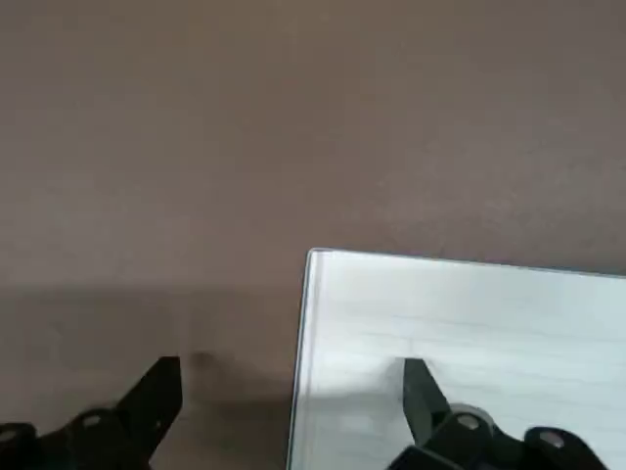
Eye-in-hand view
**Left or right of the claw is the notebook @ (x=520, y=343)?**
That's right.

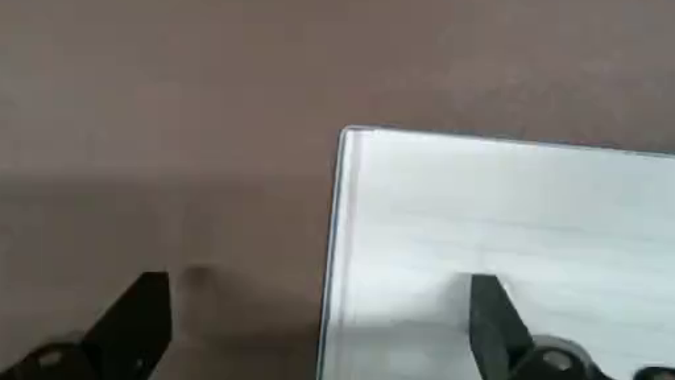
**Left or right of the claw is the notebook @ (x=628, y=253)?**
That's right.

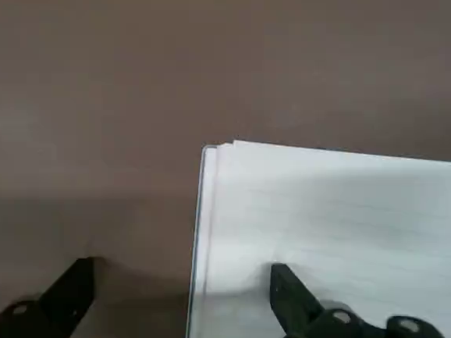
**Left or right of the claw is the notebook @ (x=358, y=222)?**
That's right.

